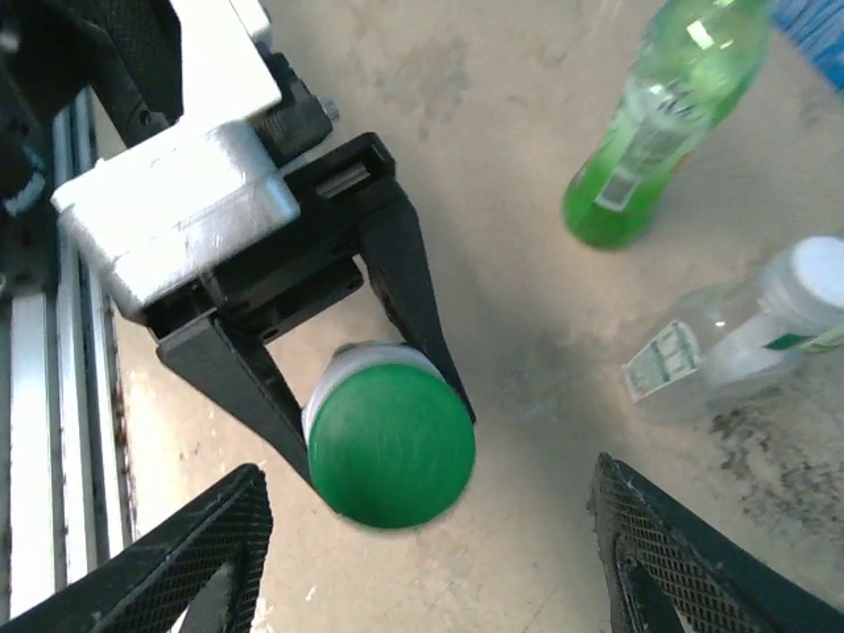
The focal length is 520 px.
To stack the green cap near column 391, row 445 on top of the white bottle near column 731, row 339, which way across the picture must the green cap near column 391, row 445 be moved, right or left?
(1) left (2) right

2

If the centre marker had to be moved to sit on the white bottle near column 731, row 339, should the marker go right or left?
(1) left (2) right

2

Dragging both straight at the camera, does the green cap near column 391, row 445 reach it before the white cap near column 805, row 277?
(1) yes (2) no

1

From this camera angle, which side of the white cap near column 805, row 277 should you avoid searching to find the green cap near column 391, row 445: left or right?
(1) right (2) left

1

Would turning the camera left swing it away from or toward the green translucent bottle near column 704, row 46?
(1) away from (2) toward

1

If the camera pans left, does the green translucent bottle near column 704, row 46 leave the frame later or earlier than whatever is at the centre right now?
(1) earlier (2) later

1

